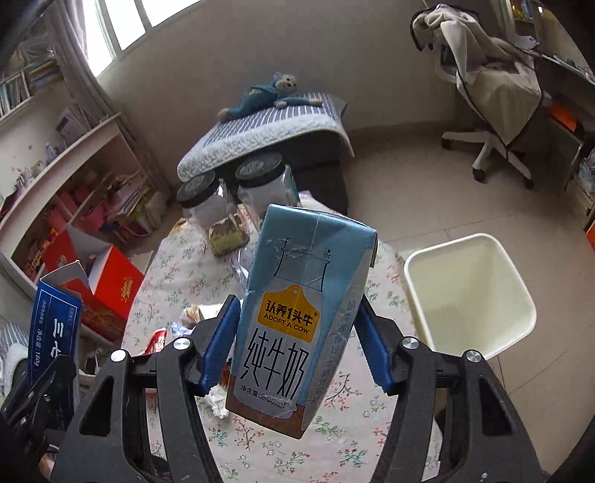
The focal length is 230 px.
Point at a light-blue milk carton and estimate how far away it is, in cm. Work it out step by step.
Pixel: (297, 297)
Opposite edges: (243, 301), (349, 336)
Size in pixels = √((349 − 243)² + (336 − 301)²) = 112 px
Actual size ≈ 4.9 cm
Distance from the camera = focal length × actual size / size in pixels = 230 × 4.9 / 112 = 10.1 cm
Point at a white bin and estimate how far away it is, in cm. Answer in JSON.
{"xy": [468, 293], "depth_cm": 41.6}
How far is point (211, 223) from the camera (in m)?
0.441
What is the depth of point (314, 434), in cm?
22.7
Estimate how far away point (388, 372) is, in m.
0.067
